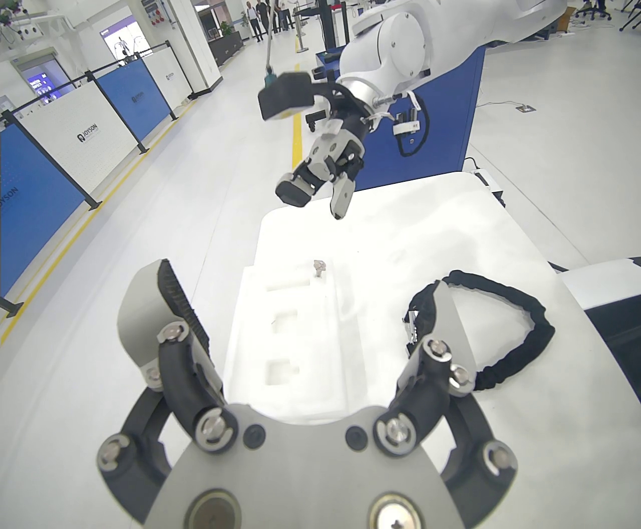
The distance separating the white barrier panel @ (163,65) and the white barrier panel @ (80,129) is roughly 2.593 metres.
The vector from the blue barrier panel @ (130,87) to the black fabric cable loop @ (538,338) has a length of 5.094 metres.
